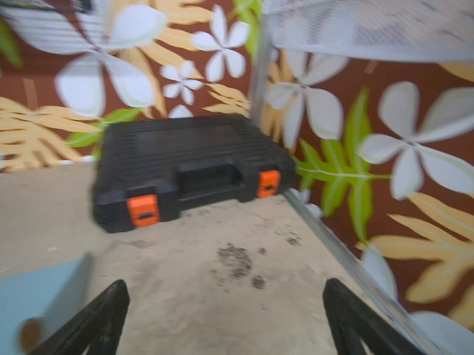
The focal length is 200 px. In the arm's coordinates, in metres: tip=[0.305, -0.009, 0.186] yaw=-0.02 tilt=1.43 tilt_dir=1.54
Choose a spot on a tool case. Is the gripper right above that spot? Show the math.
Tool case: pixel (188, 160)
Going straight down, the gripper lands: below the image
Gap right in the image ≈ -0.064 m
Gap up in the image ≈ 0.270 m
Image right, in the arm's axes = (cos(yaw), sin(yaw)) = (cos(-0.02), sin(-0.02)) = (1.000, -0.020)
Image up, in the arm's axes = (-sin(yaw), cos(yaw)) = (0.020, 1.000)
Move = gap right · image right + gap up · image up = -0.064 · (1.000, -0.020) + 0.270 · (0.020, 1.000) = (-0.059, 0.271) m
Goal = tip + move = (0.305, -0.009) + (-0.059, 0.271) = (0.246, 0.262) m
Distance to move = √((-0.059)² + 0.271²) = 0.277 m
Lined up (within 0.02 m)? 0.277 ≥ 0.02, so no
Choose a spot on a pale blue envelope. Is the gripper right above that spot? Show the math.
Pale blue envelope: pixel (17, 295)
Going straight down, the gripper lands: below the image
Gap right in the image ≈ -0.252 m
Gap up in the image ≈ 0.076 m
Image right, in the arm's axes = (cos(yaw), sin(yaw)) = (cos(-0.02), sin(-0.02)) = (1.000, -0.020)
Image up, in the arm's axes = (-sin(yaw), cos(yaw)) = (0.020, 1.000)
Move = gap right · image right + gap up · image up = -0.252 · (1.000, -0.020) + 0.076 · (0.020, 1.000) = (-0.250, 0.081) m
Goal = tip + move = (0.305, -0.009) + (-0.250, 0.081) = (0.055, 0.072) m
Distance to move = √((-0.250)² + 0.081²) = 0.263 m
Lined up (within 0.02 m)? 0.263 ≥ 0.02, so no
